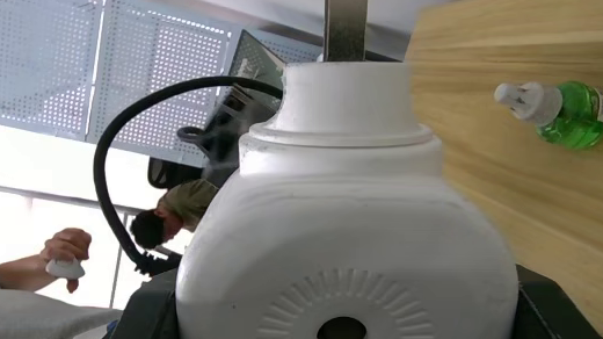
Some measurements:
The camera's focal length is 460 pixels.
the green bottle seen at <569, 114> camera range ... 0.314 m.
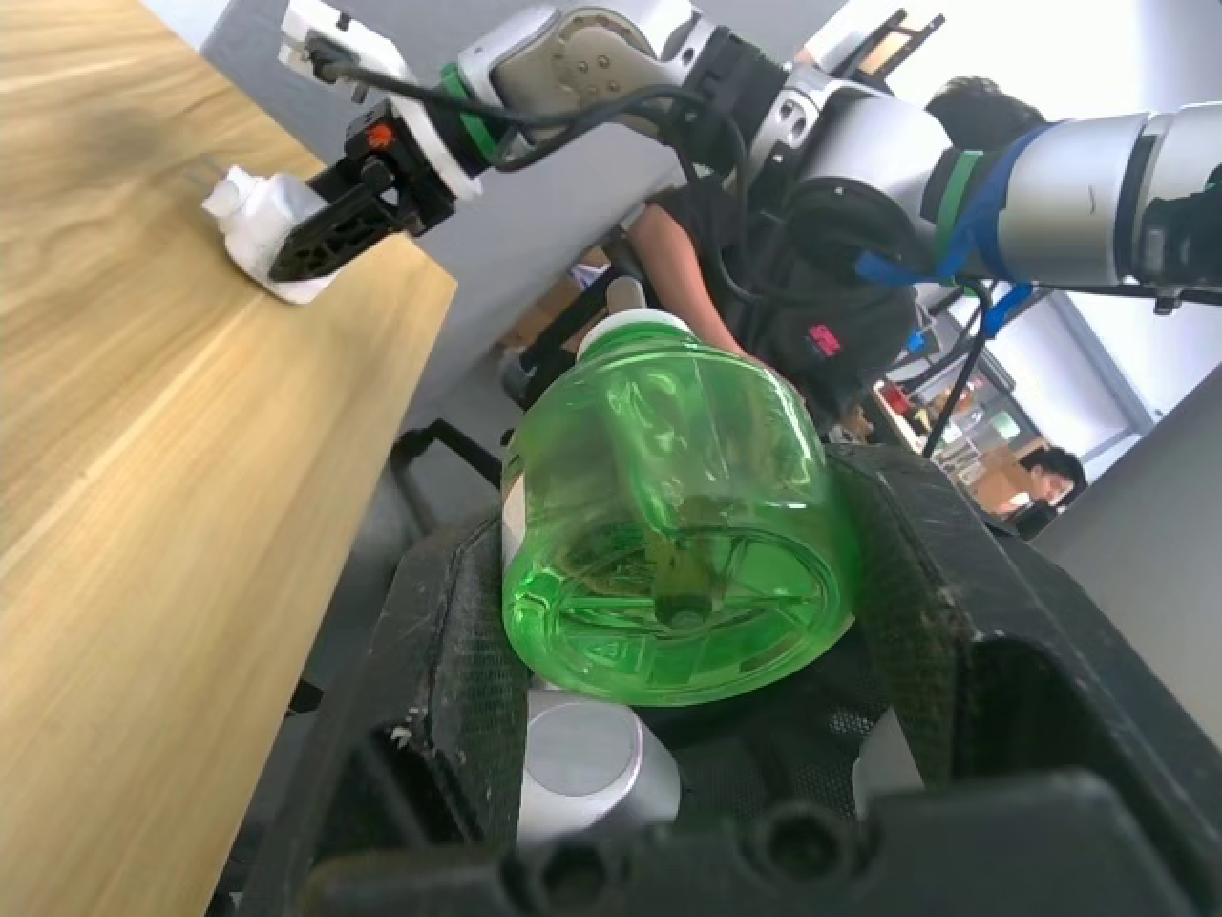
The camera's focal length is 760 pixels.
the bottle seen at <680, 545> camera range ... 0.080 m.
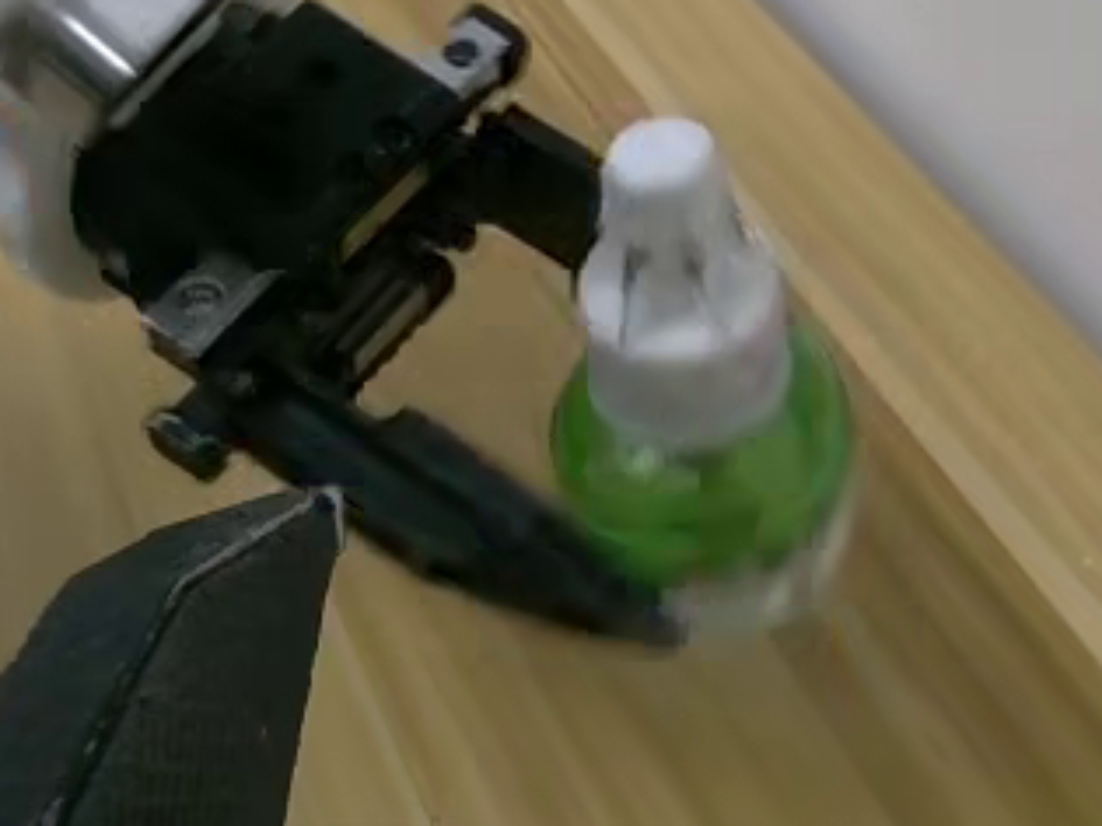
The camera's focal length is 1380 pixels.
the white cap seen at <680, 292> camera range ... 0.185 m.
